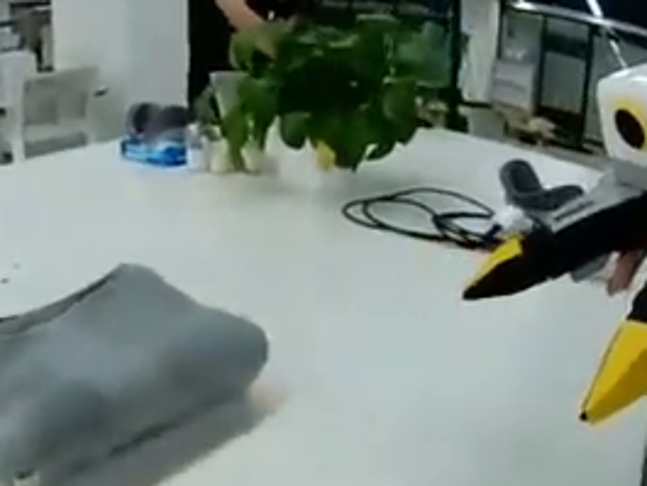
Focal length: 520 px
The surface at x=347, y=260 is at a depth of 60.5 cm.
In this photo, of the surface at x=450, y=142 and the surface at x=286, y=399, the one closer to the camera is the surface at x=286, y=399.
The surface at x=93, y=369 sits 28.1 cm from the camera.
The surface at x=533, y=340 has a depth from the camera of 47.6 cm.
